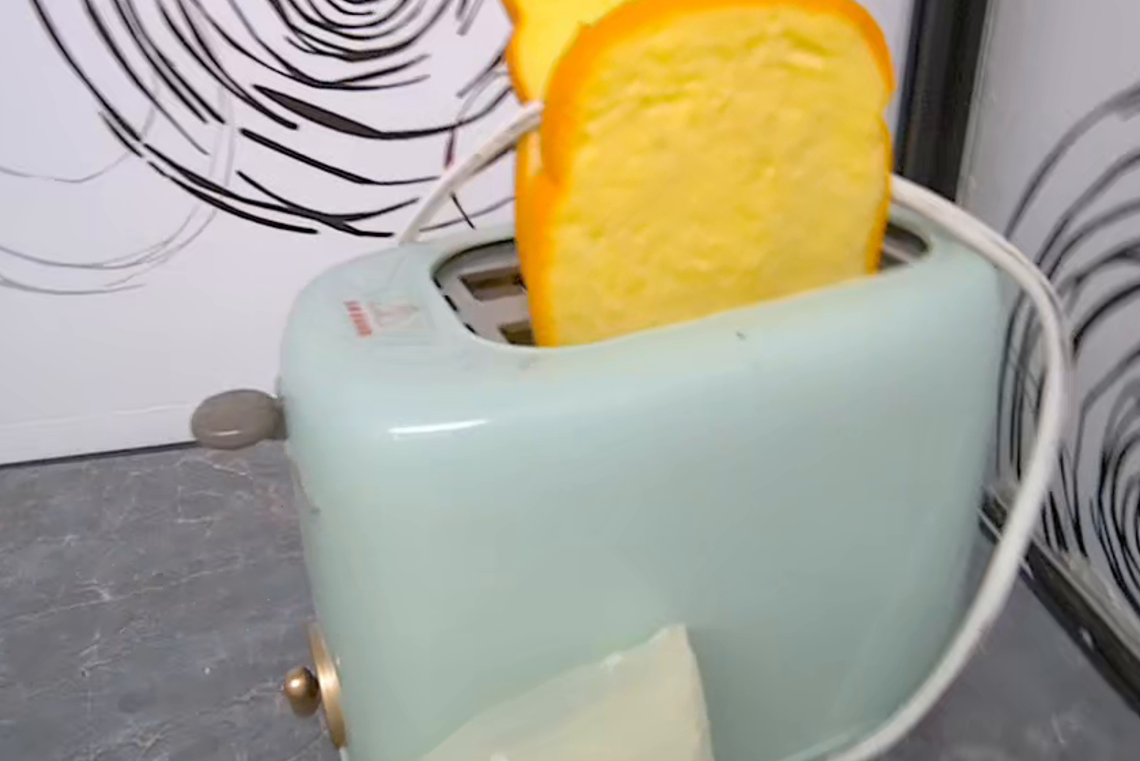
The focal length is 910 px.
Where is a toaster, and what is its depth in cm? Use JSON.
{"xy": [728, 477], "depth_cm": 24.5}
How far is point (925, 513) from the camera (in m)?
0.28
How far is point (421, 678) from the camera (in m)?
0.25
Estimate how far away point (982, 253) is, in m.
0.27
